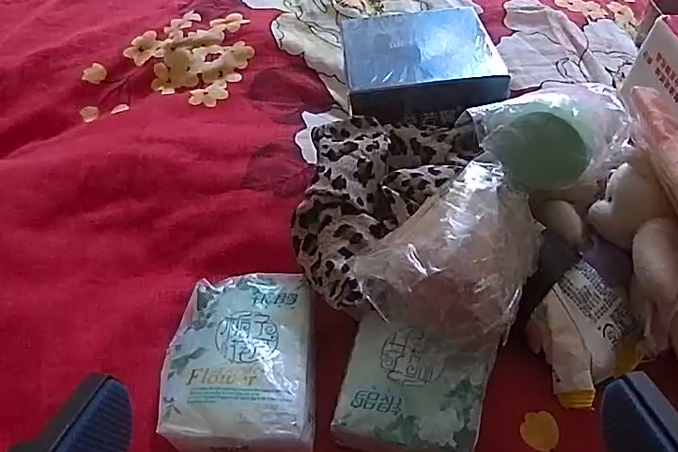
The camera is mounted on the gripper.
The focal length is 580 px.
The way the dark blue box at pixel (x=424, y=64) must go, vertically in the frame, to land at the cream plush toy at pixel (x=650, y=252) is down.
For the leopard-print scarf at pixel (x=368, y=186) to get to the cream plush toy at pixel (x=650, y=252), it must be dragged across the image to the right.
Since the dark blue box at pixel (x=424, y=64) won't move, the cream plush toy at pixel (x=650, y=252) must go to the left in the image to meet it.
